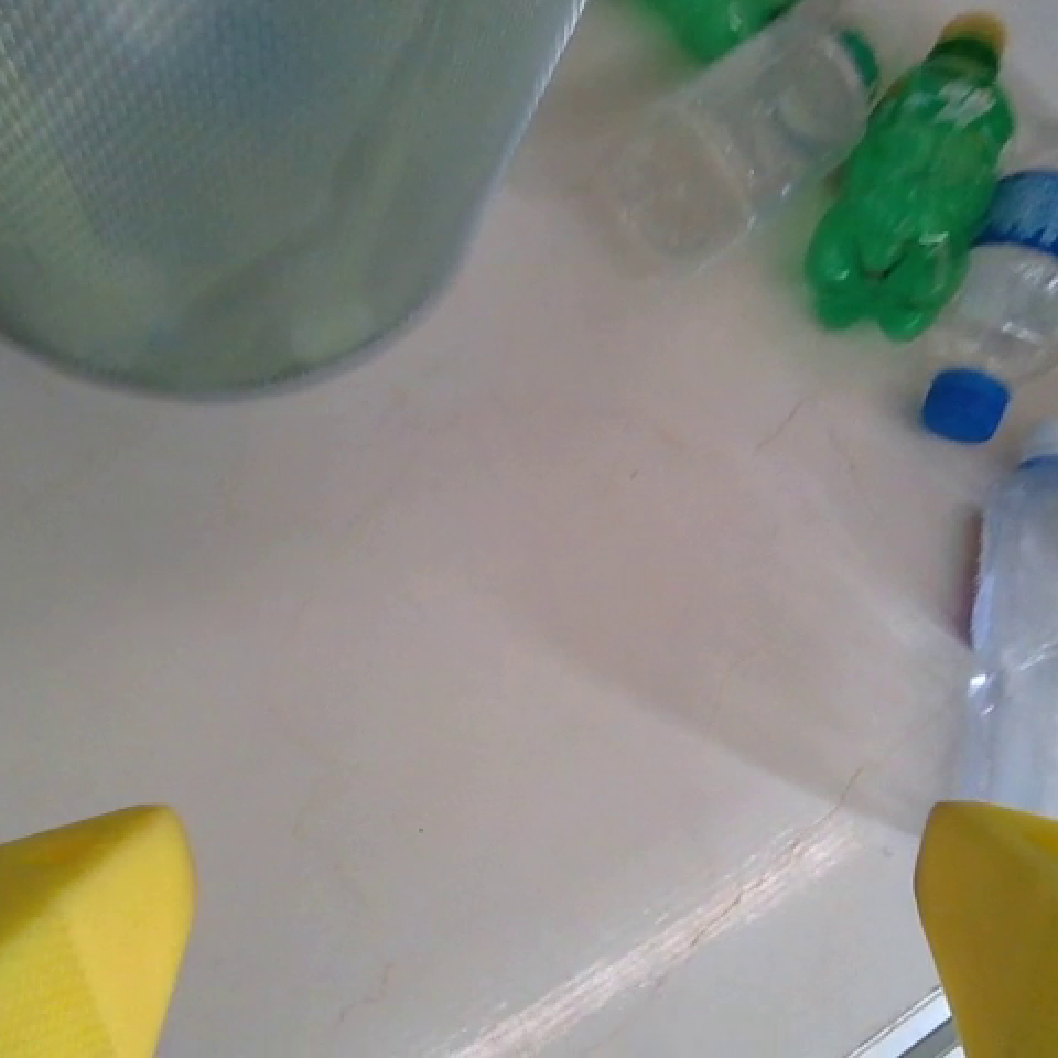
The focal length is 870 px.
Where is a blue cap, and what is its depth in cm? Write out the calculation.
Pixel: (966, 402)
Endpoints: (929, 392), (1001, 419)
Apparent span = sqrt((1001 - 929)**2 + (419 - 392)**2) = 77 px
Actual span ~ 2.9 cm
Depth = focal length * actual span / apparent span = 870 * 2.9 / 77 = 32.8 cm
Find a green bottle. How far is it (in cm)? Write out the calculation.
Pixel: (887, 254)
Endpoints: (858, 148), (988, 207)
Apparent span = sqrt((988 - 858)**2 + (207 - 148)**2) = 143 px
Actual span ~ 5.7 cm
Depth = focal length * actual span / apparent span = 870 * 5.7 / 143 = 34.7 cm
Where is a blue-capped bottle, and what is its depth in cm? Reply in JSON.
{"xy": [1006, 331], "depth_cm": 34.5}
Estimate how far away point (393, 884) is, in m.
0.28
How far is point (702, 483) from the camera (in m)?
0.34
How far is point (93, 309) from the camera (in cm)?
22.9
